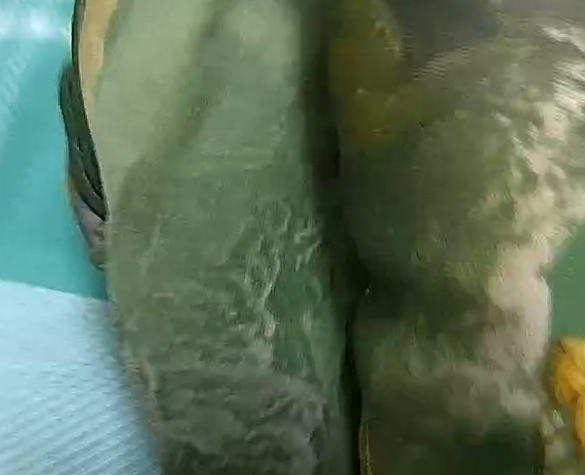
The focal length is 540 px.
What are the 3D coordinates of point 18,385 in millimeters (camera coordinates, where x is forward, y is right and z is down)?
(120, -71, 35)

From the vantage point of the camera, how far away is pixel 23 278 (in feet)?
0.424

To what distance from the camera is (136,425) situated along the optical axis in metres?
0.123

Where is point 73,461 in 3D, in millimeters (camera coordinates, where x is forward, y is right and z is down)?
(117, -57, 52)

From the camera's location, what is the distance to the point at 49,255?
13.2 centimetres

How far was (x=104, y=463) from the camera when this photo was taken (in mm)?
118

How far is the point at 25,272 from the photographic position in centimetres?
13.0

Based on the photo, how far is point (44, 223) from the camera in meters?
0.134

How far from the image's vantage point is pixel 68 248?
0.134 m

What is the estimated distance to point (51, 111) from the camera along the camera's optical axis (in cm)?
14.3

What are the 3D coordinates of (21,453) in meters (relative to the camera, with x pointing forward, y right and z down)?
(0.115, -0.071, 0.051)

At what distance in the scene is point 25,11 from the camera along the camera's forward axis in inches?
5.91
